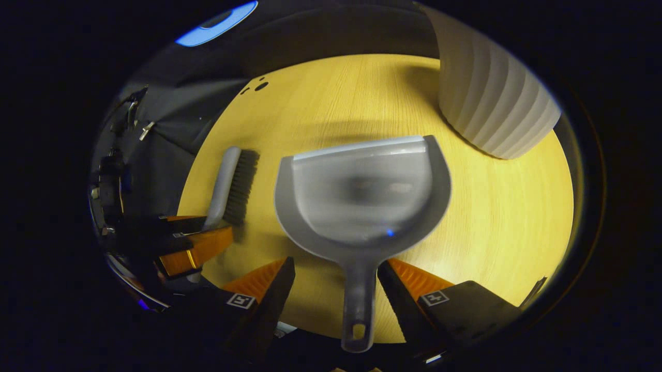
When the point at column 214, row 266 and the point at column 247, row 299 are compared by distance to the camera, the closer is the point at column 247, row 299.
The camera sees the point at column 293, row 89 at a depth of thirty-four centimetres.
Along the camera's viewing axis, the point at column 307, row 111 is twenty-nine centimetres out.
